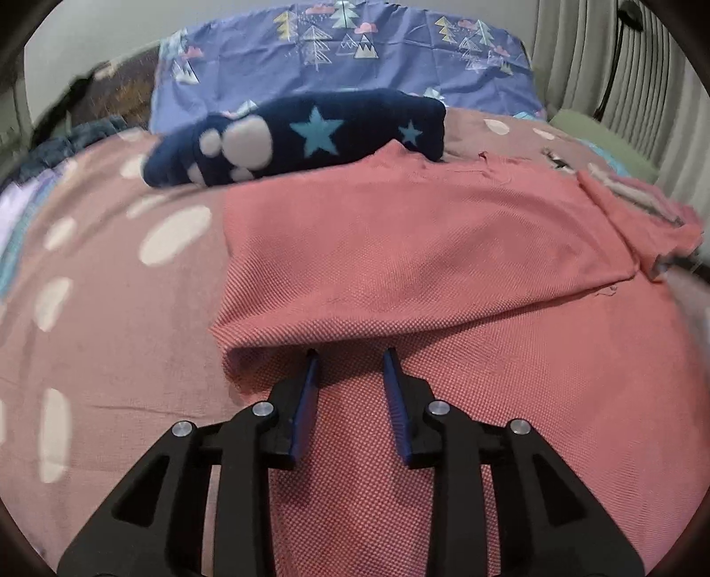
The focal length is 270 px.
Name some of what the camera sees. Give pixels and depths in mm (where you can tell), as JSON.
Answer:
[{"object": "bedspread", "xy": [111, 289]}, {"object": "coral-pink knit garment", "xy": [400, 249], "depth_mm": 159}, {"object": "green cushion", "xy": [599, 129]}, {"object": "blue tree-print pillow", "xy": [355, 49]}]

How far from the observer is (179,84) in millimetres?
551

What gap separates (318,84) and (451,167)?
0.691 meters

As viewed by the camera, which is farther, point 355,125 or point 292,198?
point 355,125

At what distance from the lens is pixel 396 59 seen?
26.51 inches

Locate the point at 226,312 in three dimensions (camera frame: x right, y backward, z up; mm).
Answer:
(-59, -118, -11)

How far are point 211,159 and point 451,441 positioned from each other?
327mm

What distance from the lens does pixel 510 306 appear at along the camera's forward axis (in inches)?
5.42

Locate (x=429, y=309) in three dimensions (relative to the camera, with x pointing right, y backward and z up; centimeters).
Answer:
(3.8, -13.3, -1.1)

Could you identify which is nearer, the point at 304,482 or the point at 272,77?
the point at 304,482

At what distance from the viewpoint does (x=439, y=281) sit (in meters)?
0.147

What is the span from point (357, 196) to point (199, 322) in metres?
0.140

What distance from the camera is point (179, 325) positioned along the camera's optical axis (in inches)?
5.12

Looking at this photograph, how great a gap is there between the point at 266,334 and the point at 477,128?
0.617m

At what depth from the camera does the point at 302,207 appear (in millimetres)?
184

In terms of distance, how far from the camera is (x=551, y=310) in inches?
5.43

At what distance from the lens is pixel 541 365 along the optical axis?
0.379 ft

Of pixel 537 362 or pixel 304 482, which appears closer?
pixel 304 482
